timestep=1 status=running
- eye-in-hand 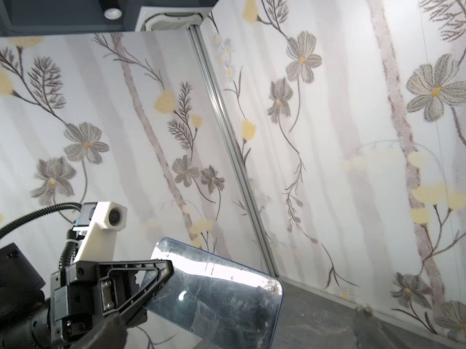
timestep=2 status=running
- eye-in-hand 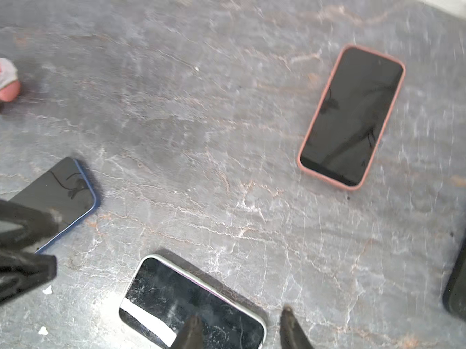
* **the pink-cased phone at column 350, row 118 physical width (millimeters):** 74
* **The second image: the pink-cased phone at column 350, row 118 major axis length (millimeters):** 152
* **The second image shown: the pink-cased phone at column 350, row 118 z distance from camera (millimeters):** 254
